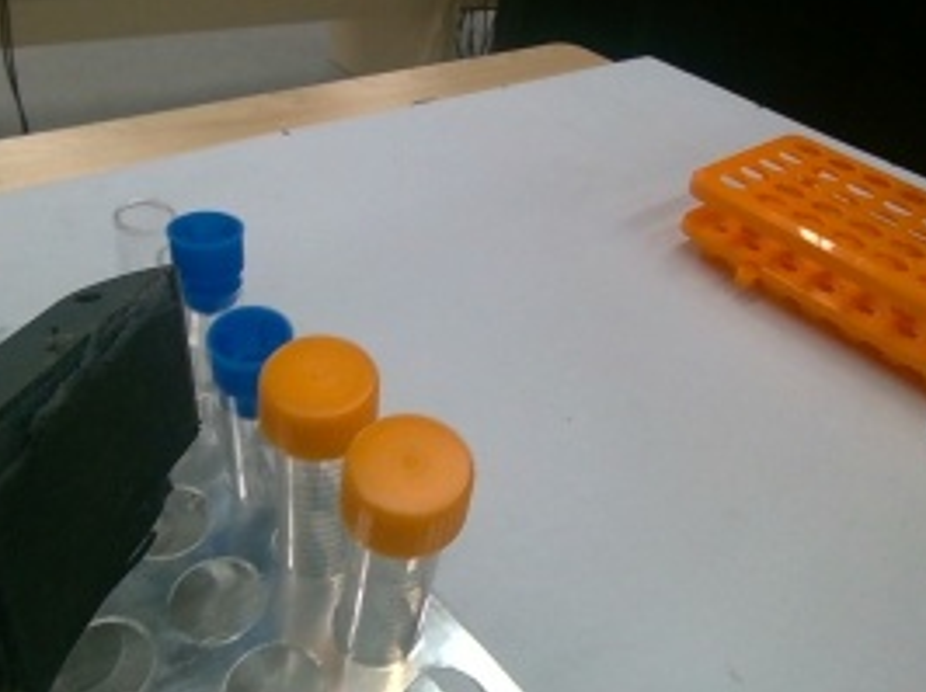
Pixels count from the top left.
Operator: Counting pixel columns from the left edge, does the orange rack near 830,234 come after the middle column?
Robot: yes
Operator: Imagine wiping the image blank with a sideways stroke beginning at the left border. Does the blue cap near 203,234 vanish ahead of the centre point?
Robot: yes
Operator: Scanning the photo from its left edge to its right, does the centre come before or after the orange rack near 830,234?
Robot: before
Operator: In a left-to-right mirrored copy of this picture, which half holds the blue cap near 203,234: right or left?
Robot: right
